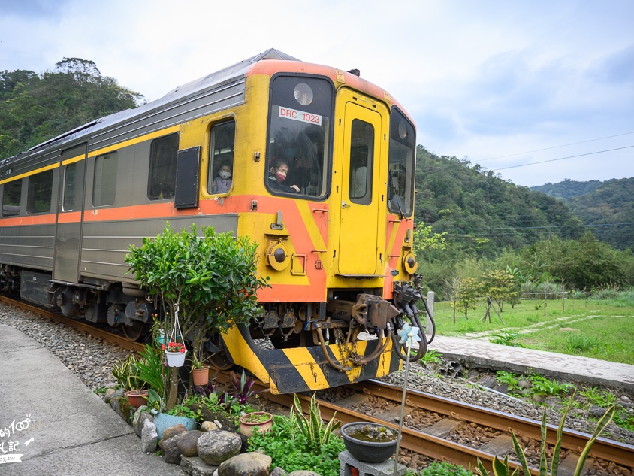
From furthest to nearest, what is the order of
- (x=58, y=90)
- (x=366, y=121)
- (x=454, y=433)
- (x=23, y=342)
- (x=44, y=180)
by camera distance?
1. (x=58, y=90)
2. (x=44, y=180)
3. (x=23, y=342)
4. (x=366, y=121)
5. (x=454, y=433)

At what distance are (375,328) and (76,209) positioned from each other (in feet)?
16.3

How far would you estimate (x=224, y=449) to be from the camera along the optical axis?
11.2 feet

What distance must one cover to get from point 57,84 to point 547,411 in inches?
2568

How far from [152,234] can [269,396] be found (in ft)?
7.29

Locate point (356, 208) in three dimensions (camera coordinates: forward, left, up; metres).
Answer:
(5.34, -0.42, 0.31)

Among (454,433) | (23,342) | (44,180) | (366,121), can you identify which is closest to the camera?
(454,433)

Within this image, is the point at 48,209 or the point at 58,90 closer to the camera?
the point at 48,209

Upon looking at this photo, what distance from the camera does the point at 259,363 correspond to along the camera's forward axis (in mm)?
4530

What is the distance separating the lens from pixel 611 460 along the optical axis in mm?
3908

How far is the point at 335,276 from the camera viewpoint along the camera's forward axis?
5121mm

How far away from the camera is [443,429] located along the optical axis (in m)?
4.61

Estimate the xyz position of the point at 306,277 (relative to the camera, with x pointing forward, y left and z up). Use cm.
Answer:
(486, 10, -38)

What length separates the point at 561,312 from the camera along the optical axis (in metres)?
20.0

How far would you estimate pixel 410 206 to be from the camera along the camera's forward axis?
6.29m

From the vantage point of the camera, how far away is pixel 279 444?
11.6ft

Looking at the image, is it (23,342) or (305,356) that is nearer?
(305,356)

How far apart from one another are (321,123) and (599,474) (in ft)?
12.4

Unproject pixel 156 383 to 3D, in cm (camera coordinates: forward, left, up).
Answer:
(446, 145, -131)

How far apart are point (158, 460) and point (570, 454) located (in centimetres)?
323

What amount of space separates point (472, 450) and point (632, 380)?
4.41m

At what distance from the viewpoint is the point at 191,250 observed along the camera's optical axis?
400cm

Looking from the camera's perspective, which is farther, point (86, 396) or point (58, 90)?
point (58, 90)
